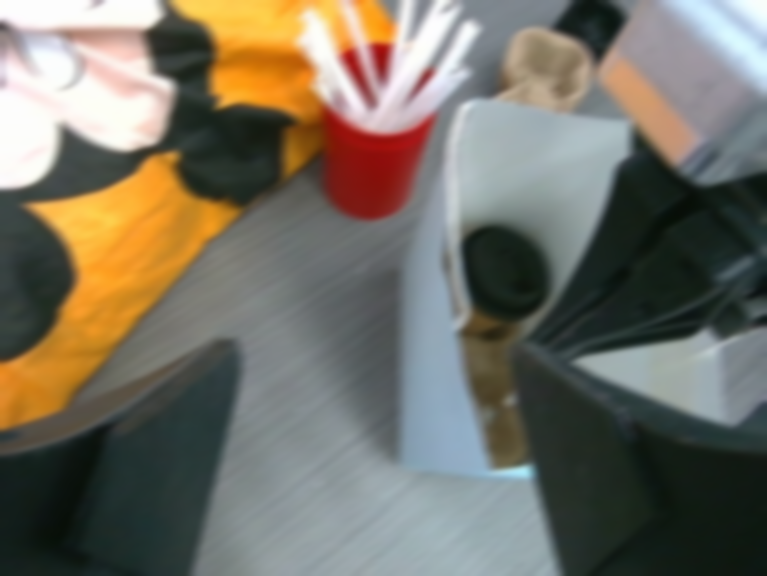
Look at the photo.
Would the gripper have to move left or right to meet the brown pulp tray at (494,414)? right
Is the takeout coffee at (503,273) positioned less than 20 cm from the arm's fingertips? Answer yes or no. no
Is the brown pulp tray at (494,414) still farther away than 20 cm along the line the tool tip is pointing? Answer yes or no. no
